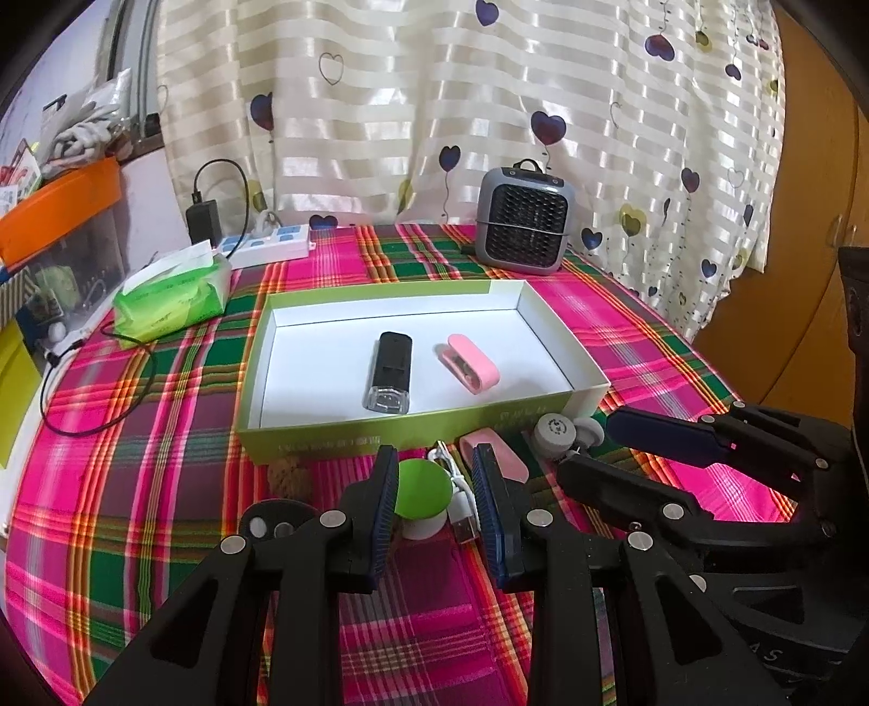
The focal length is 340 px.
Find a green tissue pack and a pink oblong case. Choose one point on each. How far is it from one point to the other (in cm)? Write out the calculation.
Green tissue pack: pixel (182, 290), depth ≈ 25.9 cm
Pink oblong case: pixel (466, 361), depth ≈ 23.5 cm
Offset across the image ≈ 28.5 cm
Depth offset = 25.9 - 23.5 = 2.4 cm
Total distance = √(offset across the image² + depth offset²) = √(28.5² + 2.4²) = 28.6 cm
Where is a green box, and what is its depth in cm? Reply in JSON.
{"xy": [315, 341], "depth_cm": 26.8}
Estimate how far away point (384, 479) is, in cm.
9.7
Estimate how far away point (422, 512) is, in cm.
14.3
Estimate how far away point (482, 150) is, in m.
0.455
